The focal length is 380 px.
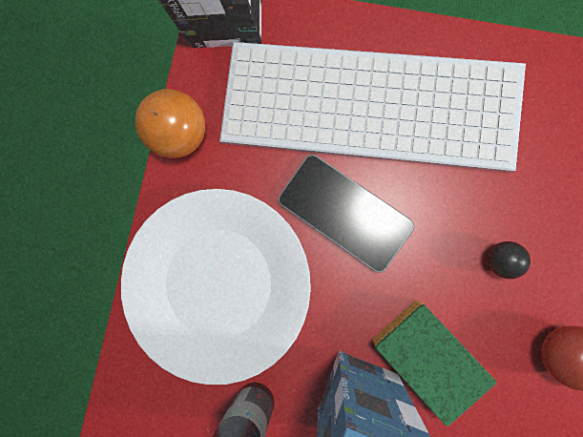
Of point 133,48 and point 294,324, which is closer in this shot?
point 294,324

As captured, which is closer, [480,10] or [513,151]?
[513,151]

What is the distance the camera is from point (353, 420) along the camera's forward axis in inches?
11.45

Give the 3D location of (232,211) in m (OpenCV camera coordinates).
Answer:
(-0.074, -0.009, 0.476)

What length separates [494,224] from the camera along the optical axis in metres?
0.459

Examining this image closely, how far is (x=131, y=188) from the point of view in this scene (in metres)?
1.227

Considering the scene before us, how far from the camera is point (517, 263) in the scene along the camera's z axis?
41.3 cm

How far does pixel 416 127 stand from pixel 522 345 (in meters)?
0.285

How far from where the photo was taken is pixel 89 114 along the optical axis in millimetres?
1255

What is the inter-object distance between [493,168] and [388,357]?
9.88 inches

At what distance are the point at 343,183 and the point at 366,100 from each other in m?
0.104

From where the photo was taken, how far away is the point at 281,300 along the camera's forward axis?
46.8 centimetres

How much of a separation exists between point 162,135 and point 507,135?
15.65 inches

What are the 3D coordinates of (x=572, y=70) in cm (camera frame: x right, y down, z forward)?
(33.9, -17.9, 46.0)

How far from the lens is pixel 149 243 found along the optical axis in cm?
48.1

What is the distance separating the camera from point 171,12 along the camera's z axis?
0.428 meters
